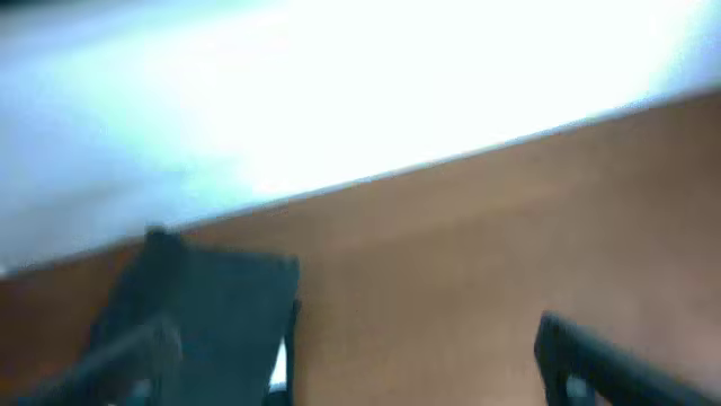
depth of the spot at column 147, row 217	68 cm
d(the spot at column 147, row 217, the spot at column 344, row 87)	44 cm
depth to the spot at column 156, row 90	49 cm
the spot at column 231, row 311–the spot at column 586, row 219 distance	56 cm
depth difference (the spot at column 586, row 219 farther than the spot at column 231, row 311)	14 cm
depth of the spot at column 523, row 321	52 cm
